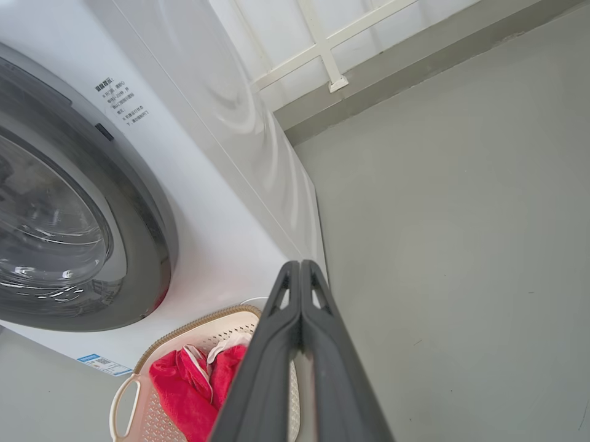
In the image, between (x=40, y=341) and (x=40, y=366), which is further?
(x=40, y=366)

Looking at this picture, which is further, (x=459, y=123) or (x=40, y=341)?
(x=459, y=123)

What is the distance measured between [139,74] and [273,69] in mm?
915

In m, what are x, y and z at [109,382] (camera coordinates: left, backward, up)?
(0.495, -0.781, -0.434)

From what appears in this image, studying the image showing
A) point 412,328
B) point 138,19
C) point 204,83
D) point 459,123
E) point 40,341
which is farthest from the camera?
point 459,123

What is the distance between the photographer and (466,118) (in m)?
0.810

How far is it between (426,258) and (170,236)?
1.519ft

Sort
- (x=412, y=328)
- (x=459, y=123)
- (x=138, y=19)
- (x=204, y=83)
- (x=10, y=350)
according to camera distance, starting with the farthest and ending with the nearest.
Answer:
(x=10, y=350) > (x=459, y=123) > (x=412, y=328) > (x=204, y=83) > (x=138, y=19)

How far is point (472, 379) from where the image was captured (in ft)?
1.356

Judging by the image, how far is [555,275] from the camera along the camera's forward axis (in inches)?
17.74

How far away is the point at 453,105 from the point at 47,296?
1.069 m

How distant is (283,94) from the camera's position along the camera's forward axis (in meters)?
1.217

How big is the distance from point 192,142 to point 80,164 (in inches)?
4.70

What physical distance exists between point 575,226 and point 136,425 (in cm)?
80.8

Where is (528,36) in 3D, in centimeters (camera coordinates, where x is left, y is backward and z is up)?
(-73.9, -92.6, 58.4)

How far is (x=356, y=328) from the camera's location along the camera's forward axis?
55.4cm

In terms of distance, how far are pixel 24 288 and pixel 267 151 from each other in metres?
0.488

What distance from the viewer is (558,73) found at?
29.46 inches

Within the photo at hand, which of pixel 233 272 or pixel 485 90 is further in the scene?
pixel 485 90

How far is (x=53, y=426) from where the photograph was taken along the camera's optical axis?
30.70 inches

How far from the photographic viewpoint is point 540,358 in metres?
0.391

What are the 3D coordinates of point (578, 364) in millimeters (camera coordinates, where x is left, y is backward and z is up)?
(-356, -367, -181)

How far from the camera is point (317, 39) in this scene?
3.427 feet
